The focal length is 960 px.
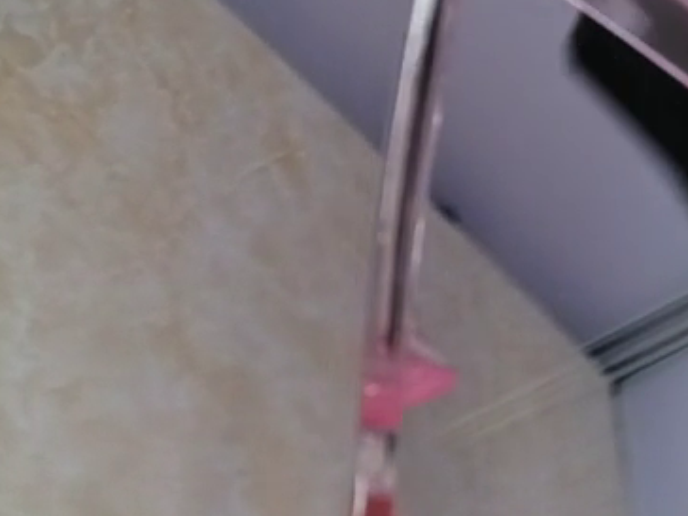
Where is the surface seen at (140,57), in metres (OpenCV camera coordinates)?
(-0.112, -0.111, 0.524)

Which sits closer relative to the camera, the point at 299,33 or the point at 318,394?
the point at 318,394

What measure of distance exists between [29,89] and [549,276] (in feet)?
1.751

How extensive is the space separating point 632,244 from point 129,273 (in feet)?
1.701

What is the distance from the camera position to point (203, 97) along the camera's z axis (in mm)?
553

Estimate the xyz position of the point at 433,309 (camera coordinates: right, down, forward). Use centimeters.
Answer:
(6.0, 3.4, 64.4)

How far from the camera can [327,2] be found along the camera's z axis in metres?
0.680

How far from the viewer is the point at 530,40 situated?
69.2 cm

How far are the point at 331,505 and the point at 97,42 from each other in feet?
0.883

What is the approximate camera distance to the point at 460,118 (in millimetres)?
741

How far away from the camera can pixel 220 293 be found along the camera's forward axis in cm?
47.5

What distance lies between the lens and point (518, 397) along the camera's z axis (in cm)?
68.0

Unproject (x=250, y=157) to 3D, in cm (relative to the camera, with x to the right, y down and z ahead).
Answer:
(-5.4, -5.8, 56.0)

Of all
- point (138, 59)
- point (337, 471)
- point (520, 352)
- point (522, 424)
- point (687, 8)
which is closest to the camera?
point (687, 8)

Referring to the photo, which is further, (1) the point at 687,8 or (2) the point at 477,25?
(2) the point at 477,25

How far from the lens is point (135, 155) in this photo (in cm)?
47.6

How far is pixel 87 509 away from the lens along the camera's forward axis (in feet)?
1.144

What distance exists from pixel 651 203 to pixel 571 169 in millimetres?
78

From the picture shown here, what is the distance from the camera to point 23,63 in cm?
44.5

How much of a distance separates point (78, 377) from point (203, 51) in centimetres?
26.4

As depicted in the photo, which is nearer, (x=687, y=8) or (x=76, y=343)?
(x=687, y=8)

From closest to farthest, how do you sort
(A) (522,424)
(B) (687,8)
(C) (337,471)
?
(B) (687,8) → (C) (337,471) → (A) (522,424)

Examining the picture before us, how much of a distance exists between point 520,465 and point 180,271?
292 millimetres
